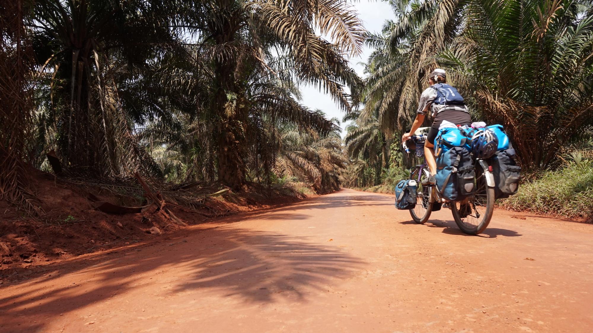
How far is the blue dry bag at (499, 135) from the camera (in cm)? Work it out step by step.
Endpoints: (493, 124), (505, 149)
True size ≈ 28.9 cm
Size in pixels = √((505 − 493)² + (149 − 124)²) = 28 px
Focal length ≈ 370 px
Distance = focal length × true size ÷ size in pixels = 370 × 28.9 ÷ 28 = 381.9 cm
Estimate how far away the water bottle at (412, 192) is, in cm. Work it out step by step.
Endpoints: (412, 179), (411, 204)
True size ≈ 34.2 cm
Size in pixels = √((412 − 411)² + (204 − 179)²) = 25 px
Distance = focal length × true size ÷ size in pixels = 370 × 34.2 ÷ 25 = 506.2 cm
